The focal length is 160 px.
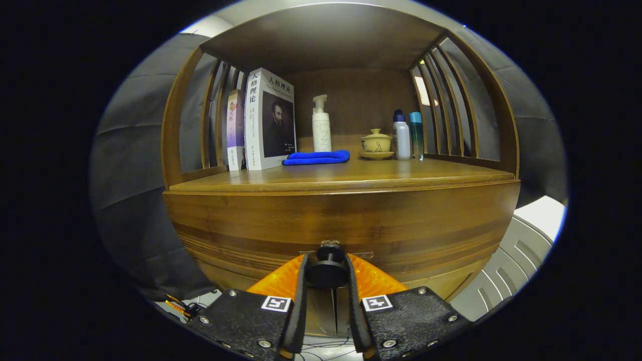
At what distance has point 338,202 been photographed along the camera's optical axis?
143mm

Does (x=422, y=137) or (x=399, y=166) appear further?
(x=422, y=137)

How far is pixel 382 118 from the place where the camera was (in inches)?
17.79

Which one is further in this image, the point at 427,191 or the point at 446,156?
the point at 446,156

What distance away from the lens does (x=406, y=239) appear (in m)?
0.14

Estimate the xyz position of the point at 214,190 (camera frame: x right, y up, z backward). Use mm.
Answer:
(-128, -4, -159)

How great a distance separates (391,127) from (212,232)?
1.759ft

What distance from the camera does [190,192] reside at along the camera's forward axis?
0.16 meters

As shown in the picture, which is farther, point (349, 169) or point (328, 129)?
point (328, 129)

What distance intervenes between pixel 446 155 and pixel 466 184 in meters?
0.25

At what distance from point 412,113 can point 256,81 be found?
38.4 centimetres

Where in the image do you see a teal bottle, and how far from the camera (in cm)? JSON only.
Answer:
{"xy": [416, 134], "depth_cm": 35.7}

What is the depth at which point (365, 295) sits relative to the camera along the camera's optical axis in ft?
0.24

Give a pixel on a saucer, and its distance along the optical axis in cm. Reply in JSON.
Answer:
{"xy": [377, 156], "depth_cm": 35.8}

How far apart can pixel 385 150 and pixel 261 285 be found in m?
0.37

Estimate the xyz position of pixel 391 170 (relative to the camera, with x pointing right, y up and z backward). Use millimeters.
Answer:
(85, 25, -201)

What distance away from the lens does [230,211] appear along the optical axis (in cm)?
15.7

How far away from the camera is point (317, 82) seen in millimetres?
439

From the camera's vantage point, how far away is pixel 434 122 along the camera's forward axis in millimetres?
337
